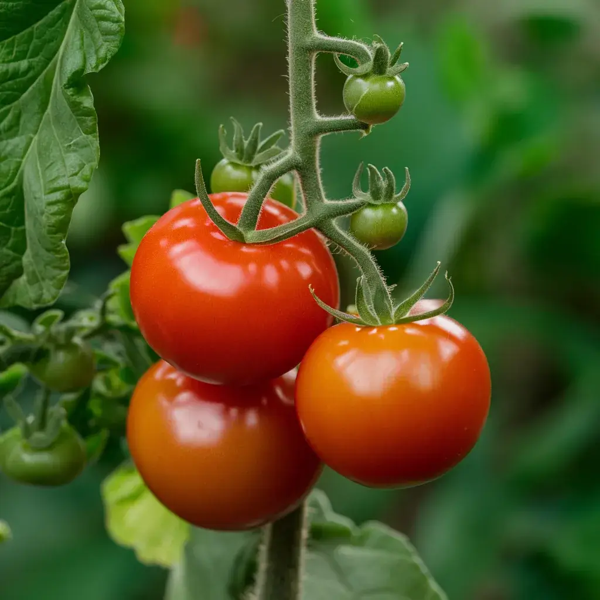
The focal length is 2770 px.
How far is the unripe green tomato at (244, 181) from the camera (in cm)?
87.6
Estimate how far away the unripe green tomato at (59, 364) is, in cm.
90.4
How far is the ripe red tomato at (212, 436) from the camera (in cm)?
87.2
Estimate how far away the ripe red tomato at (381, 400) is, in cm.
82.6
